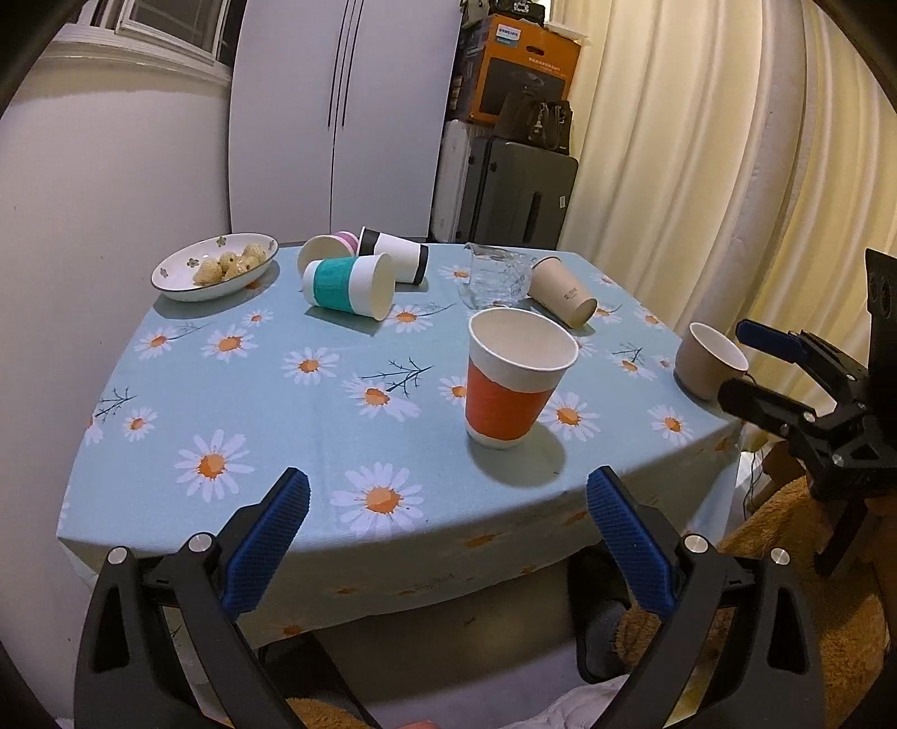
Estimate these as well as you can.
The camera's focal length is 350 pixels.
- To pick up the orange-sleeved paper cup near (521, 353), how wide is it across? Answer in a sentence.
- For the orange-sleeved paper cup near (521, 353), the width is 2.5 inches.
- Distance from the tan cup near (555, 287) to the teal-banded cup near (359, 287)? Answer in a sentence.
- The distance of the teal-banded cup near (359, 287) from the tan cup near (555, 287) is about 9.7 inches.
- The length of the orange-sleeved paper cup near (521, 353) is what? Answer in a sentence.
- The estimated length of the orange-sleeved paper cup near (521, 353) is 4.0 inches.
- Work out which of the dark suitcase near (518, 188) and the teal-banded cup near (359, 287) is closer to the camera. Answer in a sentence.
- Weighing the dark suitcase near (518, 188) against the teal-banded cup near (359, 287) for camera distance, the nearer is the teal-banded cup.
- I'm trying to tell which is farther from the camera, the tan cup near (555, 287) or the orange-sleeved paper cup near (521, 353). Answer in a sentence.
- Of the tan cup near (555, 287) and the orange-sleeved paper cup near (521, 353), the one with the larger depth is the tan cup.
